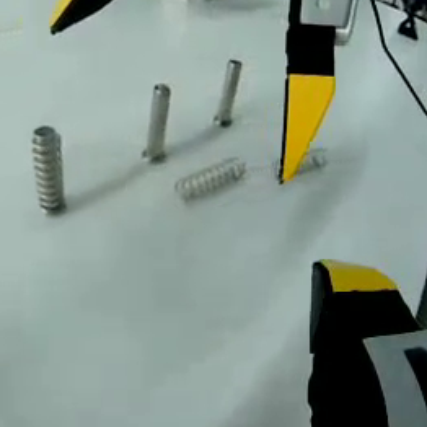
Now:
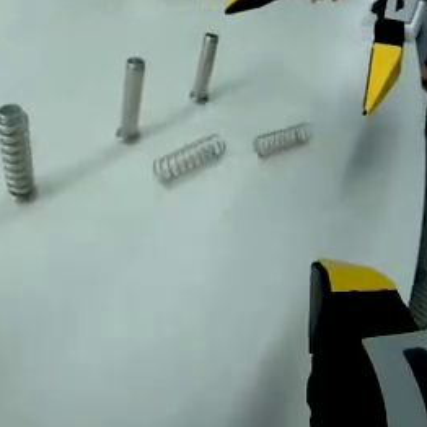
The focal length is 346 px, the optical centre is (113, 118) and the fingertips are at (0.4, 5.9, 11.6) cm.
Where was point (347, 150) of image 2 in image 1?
[363, 174]
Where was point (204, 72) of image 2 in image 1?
[228, 97]
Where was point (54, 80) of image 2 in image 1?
[85, 101]
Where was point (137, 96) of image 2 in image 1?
[163, 120]
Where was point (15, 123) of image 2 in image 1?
[49, 143]
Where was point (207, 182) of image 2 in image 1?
[226, 202]
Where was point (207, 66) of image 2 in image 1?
[231, 91]
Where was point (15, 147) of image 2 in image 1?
[48, 165]
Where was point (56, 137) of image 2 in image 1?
[85, 156]
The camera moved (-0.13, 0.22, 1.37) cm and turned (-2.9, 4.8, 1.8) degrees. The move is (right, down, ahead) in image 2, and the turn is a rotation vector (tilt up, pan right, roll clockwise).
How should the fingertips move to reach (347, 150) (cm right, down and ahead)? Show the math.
Same point in image 1: (363, 174)
Lens distortion: too large to triangulate
Estimated depth: about 24.2 cm
Right of the camera: about 19.7 cm
Down from the camera: about 2.7 cm
Offset = (right, down, depth) - fingertips = (19.7, 2.7, 24.2) - (0.4, 5.9, 11.6) = (19.3, -3.2, 12.6) cm
Between the fingers? no
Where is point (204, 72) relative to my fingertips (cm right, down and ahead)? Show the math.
Same point in image 1: (228, 97)
Lens distortion: small
Corrected for the turn = (228, 97) rotated by (2.9, -4.8, -1.8) degrees = (196, 77)
Shift in x = 196 - 204 = -8 px, too small to triangulate
Estimated depth: about 27.0 cm
Right of the camera: about 7.3 cm
Down from the camera: about -3.7 cm
Offset = (right, down, depth) - fingertips = (7.3, -3.7, 27.0) - (0.4, 5.9, 11.6) = (6.9, -9.6, 15.4) cm
Between the fingers? no
